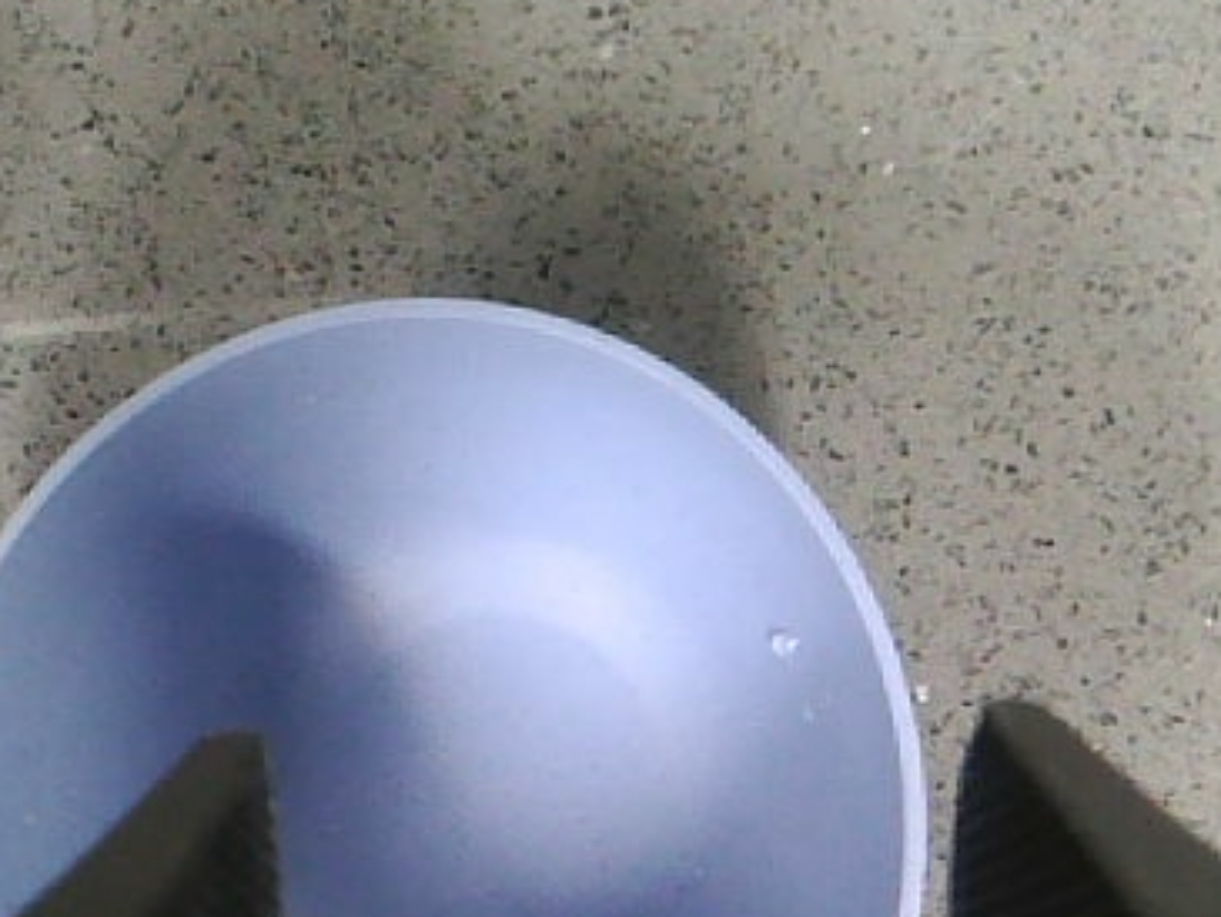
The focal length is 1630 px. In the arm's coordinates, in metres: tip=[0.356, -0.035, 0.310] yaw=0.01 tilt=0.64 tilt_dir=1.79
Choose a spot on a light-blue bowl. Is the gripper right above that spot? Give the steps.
Light-blue bowl: pixel (556, 650)
Where the gripper would land: (774, 840)
Gap right in the picture ≈ -0.039 m
Gap up in the picture ≈ 0.034 m
Picture right, in the arm's axes = (cos(yaw), sin(yaw)) = (cos(0.01), sin(0.01)) = (1.000, 0.010)
Picture up, in the arm's axes = (-sin(yaw), cos(yaw)) = (-0.010, 1.000)
Move = gap right · picture right + gap up · picture up = -0.039 · (1.000, 0.010) + 0.034 · (-0.010, 1.000) = (-0.039, 0.034) m
Goal = tip + move = (0.356, -0.035) + (-0.039, 0.034) = (0.317, -0.001) m
Length of the move = √((-0.039)² + 0.034²) = 0.052 m
Lined up (within 0.02 m)? 0.052 ≥ 0.02, so no
